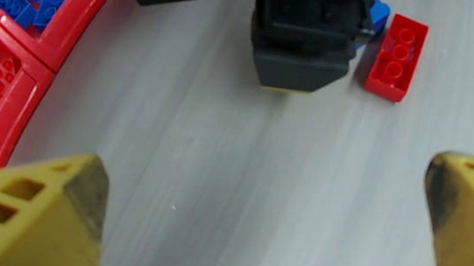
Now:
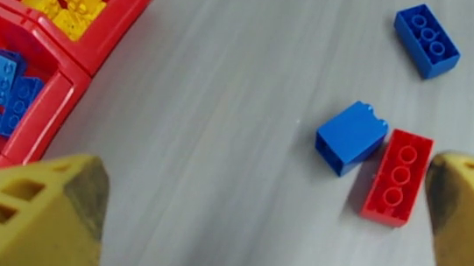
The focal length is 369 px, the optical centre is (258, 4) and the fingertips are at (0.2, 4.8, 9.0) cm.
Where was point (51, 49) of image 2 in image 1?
out of view
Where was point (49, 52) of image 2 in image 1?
out of view
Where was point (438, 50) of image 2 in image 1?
out of view
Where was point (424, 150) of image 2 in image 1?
[421, 34]
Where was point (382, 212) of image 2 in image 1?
[385, 82]
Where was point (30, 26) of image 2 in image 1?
out of view
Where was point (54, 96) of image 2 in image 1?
out of view
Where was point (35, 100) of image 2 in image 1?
out of view
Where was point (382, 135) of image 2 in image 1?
[385, 17]
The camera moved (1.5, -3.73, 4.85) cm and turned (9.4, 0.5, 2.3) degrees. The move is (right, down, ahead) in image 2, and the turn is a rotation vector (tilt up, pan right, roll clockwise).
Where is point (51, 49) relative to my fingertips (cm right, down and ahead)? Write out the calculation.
Match in image 1: out of view, so can't triangulate
Depth ≈ 26.0 cm
Right of the camera ≈ -16.8 cm
Down from the camera ≈ 3.7 cm
From the fingertips = (right, down, depth) - fingertips = (-16.8, 3.7, 26.0) - (0.2, 4.8, 9.0) = (-17.0, -1.1, 17.0) cm
If I closed now, would that point be between the fingertips? no
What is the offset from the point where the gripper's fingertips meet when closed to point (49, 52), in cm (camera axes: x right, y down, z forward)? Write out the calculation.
Match in image 1: out of view, so can't triangulate
Depth ≈ 26.2 cm
Right of the camera ≈ -17.2 cm
Down from the camera ≈ 3.9 cm
From the fingertips = (right, down, depth) - fingertips = (-17.2, 3.9, 26.2) - (0.2, 4.8, 9.0) = (-17.4, -0.9, 17.2) cm
If I closed now, would that point be between the fingertips? no
